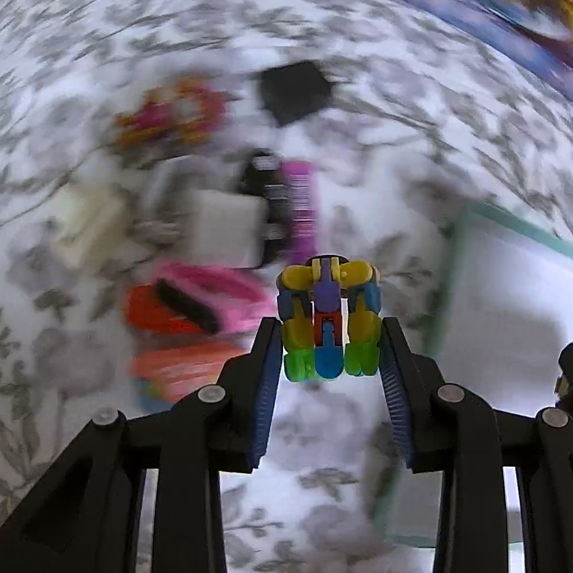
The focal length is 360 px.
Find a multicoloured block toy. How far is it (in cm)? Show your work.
Location: (313, 289)
Endpoints: (326, 255), (334, 377)
Size in pixels = √((334 − 326)² + (377 − 255)²) = 122 px
Actual size ≈ 4.2 cm
Depth = focal length × actual size / size in pixels = 360 × 4.2 / 122 = 12.4 cm
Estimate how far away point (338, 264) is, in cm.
12.1
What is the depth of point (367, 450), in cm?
18.9
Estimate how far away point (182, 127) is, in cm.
22.2
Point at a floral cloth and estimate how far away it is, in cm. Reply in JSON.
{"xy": [412, 136], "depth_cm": 27.2}
